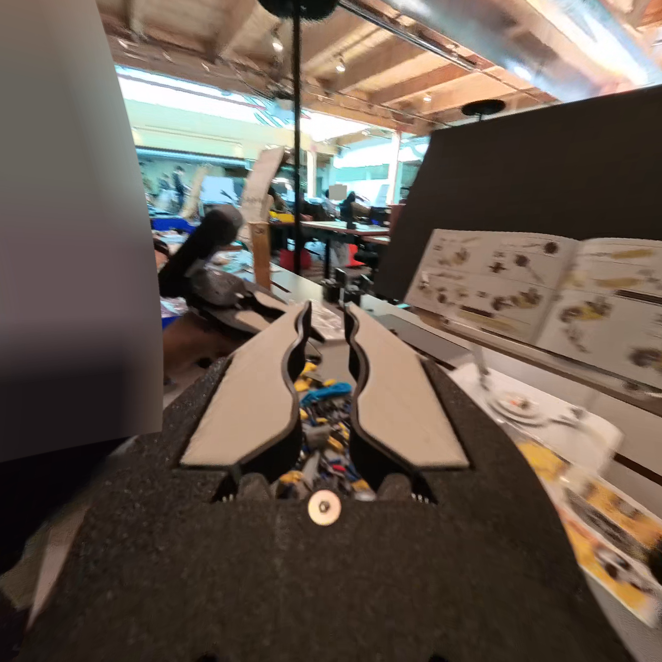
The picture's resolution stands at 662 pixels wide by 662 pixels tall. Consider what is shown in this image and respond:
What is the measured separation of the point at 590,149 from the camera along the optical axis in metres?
0.311

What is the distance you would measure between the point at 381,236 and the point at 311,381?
95.69 inches

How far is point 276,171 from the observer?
123.2cm

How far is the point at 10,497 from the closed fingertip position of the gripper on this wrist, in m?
0.349

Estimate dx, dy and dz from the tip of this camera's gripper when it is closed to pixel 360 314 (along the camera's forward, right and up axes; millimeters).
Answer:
(-32, 13, -7)

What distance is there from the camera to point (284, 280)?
4.027ft

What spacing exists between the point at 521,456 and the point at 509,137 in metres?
0.470

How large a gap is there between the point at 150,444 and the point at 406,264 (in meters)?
0.461

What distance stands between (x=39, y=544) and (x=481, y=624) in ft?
1.298

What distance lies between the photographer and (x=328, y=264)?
11.905 ft

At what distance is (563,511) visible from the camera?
292mm

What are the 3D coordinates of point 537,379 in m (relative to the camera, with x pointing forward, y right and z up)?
(0.522, 0.387, -0.091)

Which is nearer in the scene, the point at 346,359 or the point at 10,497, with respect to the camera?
the point at 10,497

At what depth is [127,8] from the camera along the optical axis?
379.6 cm

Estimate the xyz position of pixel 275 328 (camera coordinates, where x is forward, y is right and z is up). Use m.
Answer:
(0.111, -0.022, 0.001)

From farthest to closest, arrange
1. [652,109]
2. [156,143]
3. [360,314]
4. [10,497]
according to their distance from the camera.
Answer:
[156,143]
[652,109]
[10,497]
[360,314]

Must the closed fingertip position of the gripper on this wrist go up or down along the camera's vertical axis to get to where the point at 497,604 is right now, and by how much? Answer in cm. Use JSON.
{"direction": "down", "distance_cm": 5.5}

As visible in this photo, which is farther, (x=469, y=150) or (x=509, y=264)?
(x=469, y=150)

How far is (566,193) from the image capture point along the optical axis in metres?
0.320

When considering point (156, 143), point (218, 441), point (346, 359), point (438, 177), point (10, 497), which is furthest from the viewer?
point (156, 143)

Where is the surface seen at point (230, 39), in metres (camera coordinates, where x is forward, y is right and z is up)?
(4.228, -1.535, 4.433)

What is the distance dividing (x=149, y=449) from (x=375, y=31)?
246.98 inches

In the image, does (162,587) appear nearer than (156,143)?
Yes

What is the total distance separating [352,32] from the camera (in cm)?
400.5

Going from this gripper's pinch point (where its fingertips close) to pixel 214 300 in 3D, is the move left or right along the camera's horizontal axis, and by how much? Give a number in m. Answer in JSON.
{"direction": "left", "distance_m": 0.120}

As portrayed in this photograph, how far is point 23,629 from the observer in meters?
0.201

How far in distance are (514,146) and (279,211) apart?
4.522 m
